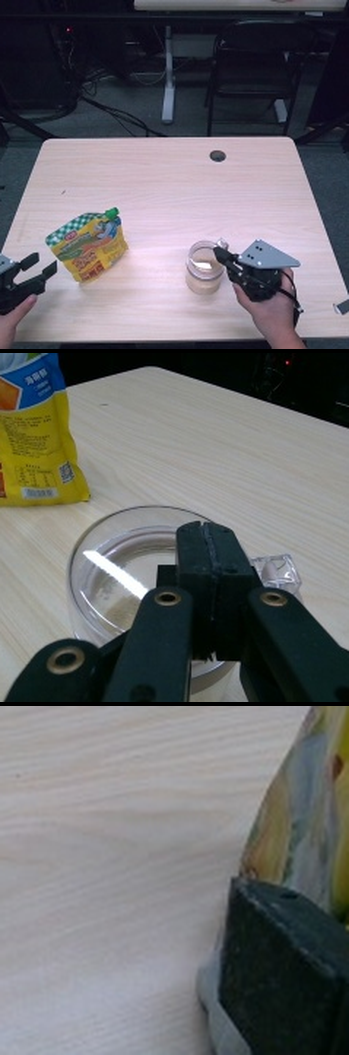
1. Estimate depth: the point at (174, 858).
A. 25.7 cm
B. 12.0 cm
A. 25.7 cm
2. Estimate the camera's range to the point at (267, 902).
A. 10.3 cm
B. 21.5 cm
A. 10.3 cm
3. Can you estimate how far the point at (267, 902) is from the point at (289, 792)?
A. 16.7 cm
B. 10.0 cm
B. 10.0 cm
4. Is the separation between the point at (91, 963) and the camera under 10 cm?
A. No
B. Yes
A. No
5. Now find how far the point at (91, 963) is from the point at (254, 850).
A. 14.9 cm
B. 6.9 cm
B. 6.9 cm
